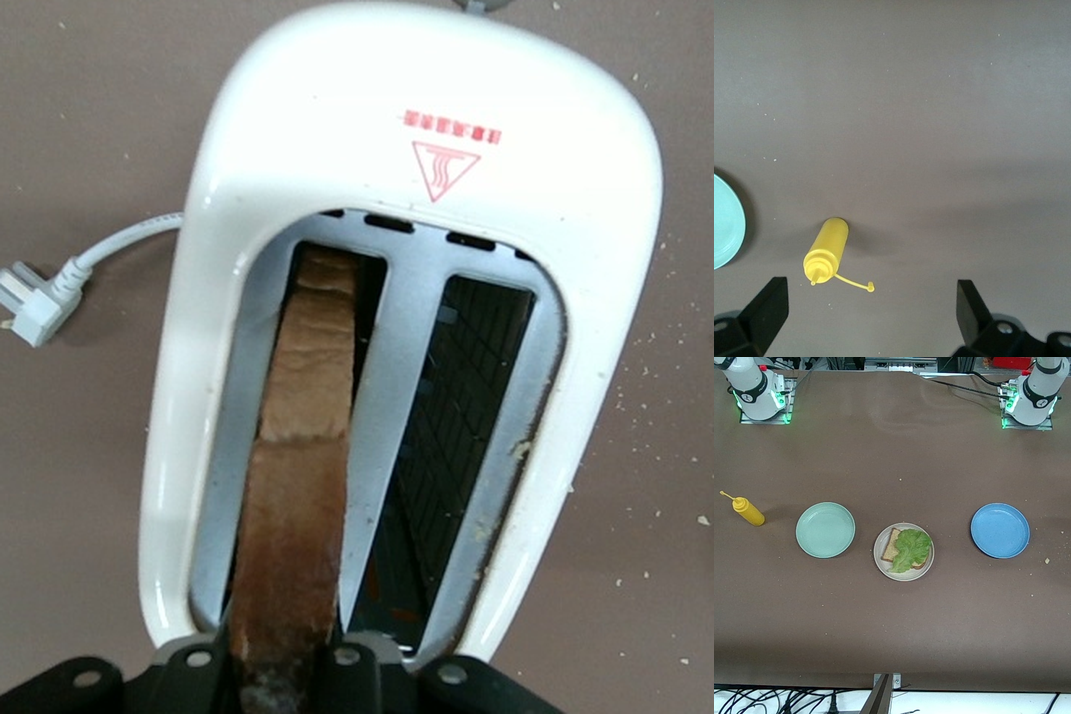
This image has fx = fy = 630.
- camera depth of the surface at column 363, row 345 (inches): 7.0
- the surface at column 471, row 620 depth (inches): 7.8
- viewer distance to the slice seen at column 307, row 463 (inches): 5.0
- point-to-point distance the slice seen at column 307, row 463–the surface at column 363, row 345 (inches): 2.3
- estimated depth of the surface at column 462, row 601 (inches): 7.8
- more remote of the surface at column 110, row 239 and the surface at column 688, row 327: surface at column 688, row 327
- closer to viewer the surface at column 698, row 216 vs the surface at column 179, row 634: surface at column 179, row 634
